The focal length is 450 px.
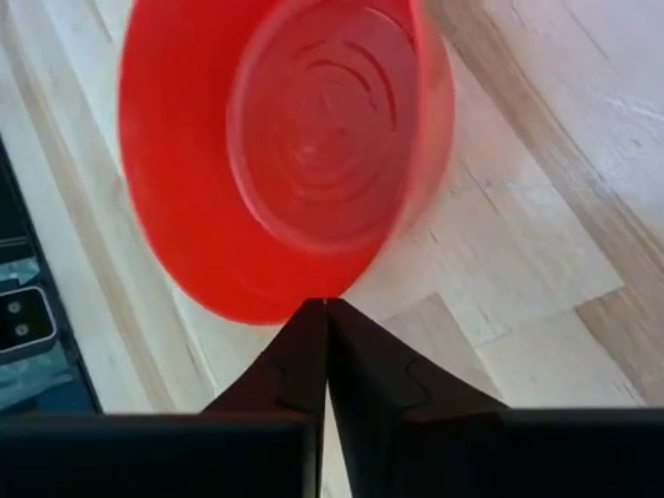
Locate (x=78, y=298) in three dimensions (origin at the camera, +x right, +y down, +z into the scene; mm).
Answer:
(-184, 35, 309)

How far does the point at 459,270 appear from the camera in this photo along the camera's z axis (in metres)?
0.139

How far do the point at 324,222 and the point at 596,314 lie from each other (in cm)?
8.5

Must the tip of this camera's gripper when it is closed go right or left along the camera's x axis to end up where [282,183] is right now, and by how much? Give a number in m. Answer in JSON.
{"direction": "left", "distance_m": 0.019}

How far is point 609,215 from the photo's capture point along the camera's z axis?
0.378 ft

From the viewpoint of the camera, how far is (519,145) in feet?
0.410

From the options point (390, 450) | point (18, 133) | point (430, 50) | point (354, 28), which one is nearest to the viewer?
point (390, 450)

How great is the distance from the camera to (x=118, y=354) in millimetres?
283

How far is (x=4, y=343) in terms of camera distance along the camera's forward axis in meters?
0.296

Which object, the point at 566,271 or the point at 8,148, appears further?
the point at 8,148

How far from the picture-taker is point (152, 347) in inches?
10.03

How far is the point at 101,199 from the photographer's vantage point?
0.268m

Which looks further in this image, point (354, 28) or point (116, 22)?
point (116, 22)

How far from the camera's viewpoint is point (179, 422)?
34 mm

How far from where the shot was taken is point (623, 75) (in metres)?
0.110

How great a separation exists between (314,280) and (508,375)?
2.57 inches

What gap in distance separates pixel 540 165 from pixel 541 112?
0.044 ft

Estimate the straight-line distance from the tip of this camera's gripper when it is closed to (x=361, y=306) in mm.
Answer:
54

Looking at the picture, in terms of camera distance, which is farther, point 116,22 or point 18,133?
point 18,133

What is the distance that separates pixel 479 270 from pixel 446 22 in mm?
72

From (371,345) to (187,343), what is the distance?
0.178 metres

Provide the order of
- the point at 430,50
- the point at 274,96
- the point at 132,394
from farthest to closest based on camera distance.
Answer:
the point at 132,394 > the point at 274,96 > the point at 430,50

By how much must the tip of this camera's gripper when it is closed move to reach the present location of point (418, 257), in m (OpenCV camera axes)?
(0.027, -0.016, 0.037)

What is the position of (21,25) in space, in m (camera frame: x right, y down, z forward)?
(-0.229, -0.165, 0.309)

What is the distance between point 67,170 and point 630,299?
317 millimetres

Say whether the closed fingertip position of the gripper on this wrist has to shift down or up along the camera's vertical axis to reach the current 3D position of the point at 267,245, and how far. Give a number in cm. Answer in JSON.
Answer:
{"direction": "up", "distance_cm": 2.0}

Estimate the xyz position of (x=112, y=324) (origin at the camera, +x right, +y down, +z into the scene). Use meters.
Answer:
(-0.144, 0.049, 0.283)
